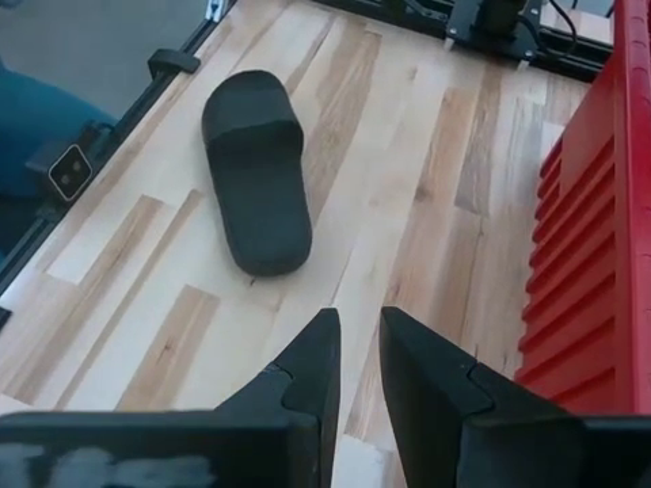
The image puts the spot at pixel 446,289 at a depth of 17 inches.
Measured in 3D, the distance from the spot at pixel 312,294 to the spot at pixel 415,330 is 13 inches.
The distance between the camera and the spot at pixel 312,294 comes out to 16 inches.
The camera sees the spot at pixel 326,87 at a depth of 22 inches.
